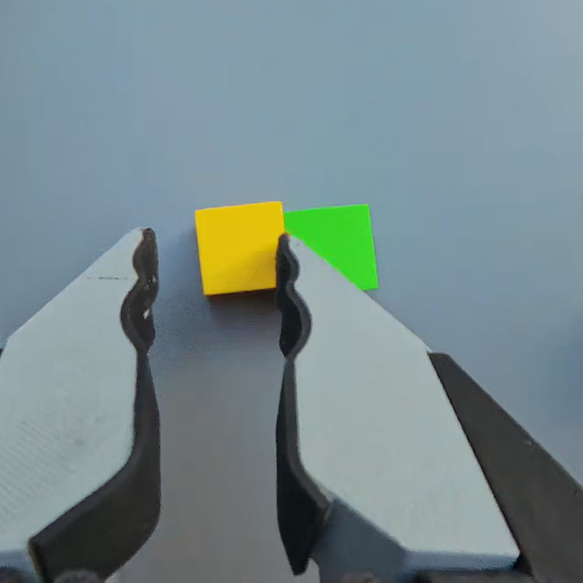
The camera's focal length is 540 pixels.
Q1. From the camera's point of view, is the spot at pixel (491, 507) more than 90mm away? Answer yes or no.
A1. no

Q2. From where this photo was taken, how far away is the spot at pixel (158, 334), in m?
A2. 0.176m

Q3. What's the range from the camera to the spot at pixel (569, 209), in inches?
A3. 7.8in

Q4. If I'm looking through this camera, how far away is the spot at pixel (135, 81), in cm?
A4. 17.7cm

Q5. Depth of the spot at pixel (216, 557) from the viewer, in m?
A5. 0.178m

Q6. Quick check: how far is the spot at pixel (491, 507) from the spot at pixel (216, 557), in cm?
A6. 13.1cm

